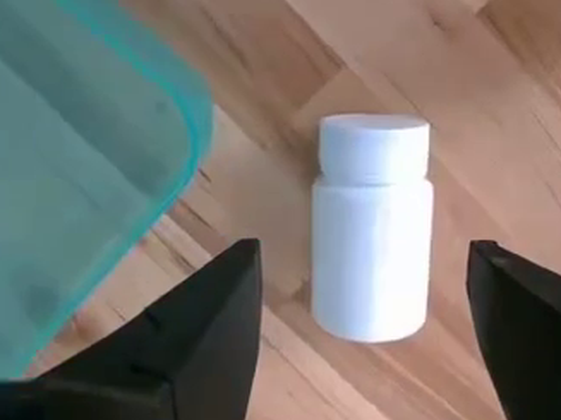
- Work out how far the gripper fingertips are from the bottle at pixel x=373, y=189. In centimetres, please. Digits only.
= 6.5
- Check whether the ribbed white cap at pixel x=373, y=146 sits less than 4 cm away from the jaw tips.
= nope
